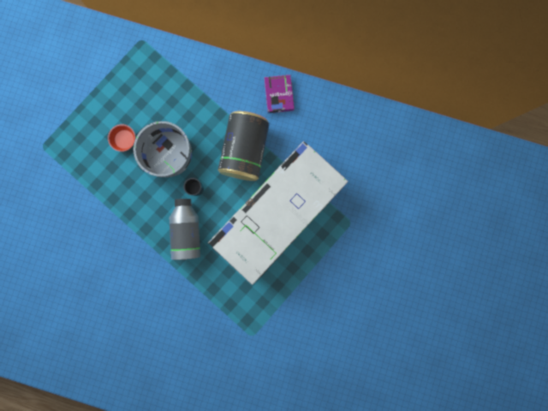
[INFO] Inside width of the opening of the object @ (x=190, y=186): 1.1 inches
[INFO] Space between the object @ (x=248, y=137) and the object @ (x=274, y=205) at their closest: 0.7 inches
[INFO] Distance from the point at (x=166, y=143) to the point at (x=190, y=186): 3.8 inches
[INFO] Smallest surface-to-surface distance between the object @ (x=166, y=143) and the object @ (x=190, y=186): 0.9 inches
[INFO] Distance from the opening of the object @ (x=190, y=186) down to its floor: 1.3 inches
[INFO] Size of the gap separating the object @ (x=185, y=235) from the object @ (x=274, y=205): 1.0 inches
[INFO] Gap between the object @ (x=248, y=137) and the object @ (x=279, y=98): 1.0 inches
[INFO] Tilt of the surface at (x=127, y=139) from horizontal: 1°
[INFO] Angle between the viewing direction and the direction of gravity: 3°
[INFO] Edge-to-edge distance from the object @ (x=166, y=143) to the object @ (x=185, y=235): 1.7 inches
